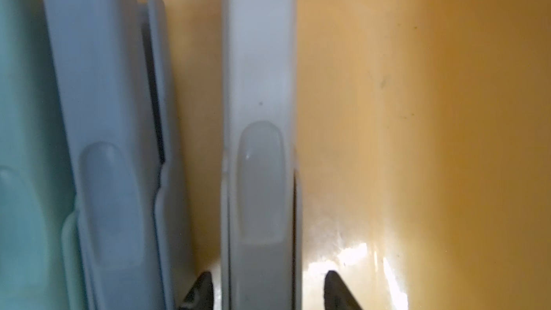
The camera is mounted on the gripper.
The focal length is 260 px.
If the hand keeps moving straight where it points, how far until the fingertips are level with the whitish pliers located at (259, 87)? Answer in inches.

Roughly 0.3in.

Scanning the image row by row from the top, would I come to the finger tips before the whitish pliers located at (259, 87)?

No.

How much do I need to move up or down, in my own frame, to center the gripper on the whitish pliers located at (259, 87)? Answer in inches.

Up: 2.6in.

